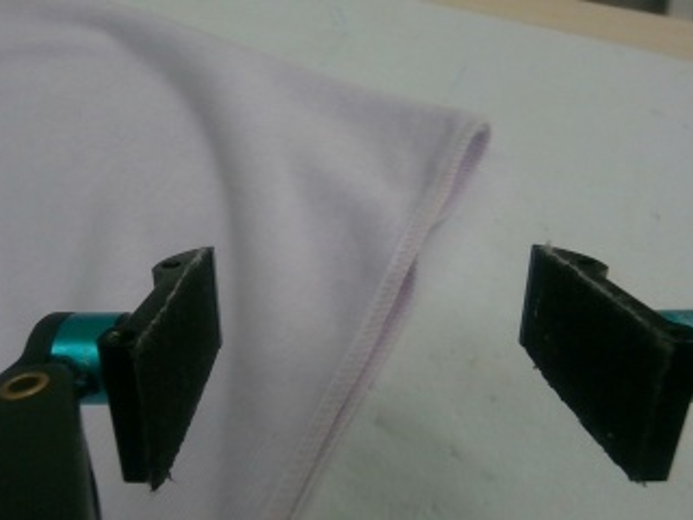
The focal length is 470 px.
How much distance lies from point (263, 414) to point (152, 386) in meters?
0.085

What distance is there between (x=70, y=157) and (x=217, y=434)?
157mm

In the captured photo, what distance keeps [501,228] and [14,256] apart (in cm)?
20.0

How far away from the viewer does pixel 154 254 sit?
0.186m

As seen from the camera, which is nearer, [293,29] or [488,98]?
[488,98]

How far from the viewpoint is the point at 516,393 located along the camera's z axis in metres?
0.154

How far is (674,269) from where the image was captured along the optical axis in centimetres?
17.9

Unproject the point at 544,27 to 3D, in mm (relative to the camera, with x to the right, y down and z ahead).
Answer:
(110, -130, 267)

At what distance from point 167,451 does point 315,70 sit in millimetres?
219

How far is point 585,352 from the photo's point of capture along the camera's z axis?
8.5 centimetres

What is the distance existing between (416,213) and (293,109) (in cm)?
8.8

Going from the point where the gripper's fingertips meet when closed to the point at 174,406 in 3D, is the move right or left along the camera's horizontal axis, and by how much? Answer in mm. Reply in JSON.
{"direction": "left", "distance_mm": 33}

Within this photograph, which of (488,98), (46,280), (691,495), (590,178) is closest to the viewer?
(691,495)

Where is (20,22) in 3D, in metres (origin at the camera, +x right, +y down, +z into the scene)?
(-0.209, -0.152, 0.288)

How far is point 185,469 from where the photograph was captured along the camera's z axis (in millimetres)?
142

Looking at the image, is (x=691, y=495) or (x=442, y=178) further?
(x=442, y=178)

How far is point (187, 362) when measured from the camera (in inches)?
3.40

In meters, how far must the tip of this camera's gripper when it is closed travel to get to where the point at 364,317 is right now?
0.059

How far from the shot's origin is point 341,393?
0.155 meters

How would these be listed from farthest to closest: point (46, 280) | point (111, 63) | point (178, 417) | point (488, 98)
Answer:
1. point (111, 63)
2. point (488, 98)
3. point (46, 280)
4. point (178, 417)

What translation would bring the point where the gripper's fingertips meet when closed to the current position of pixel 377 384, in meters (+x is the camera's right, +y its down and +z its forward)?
(0.007, 0.035, 0.044)

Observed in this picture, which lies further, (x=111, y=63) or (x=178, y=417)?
(x=111, y=63)

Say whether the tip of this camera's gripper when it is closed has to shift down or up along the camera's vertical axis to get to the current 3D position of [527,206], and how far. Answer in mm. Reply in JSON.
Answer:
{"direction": "up", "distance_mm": 28}

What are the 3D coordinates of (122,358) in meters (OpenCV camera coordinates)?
(-0.033, 0.014, 0.067)

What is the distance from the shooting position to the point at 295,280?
7.04 inches

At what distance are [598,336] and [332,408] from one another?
0.301 feet

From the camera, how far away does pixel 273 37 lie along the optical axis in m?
0.268
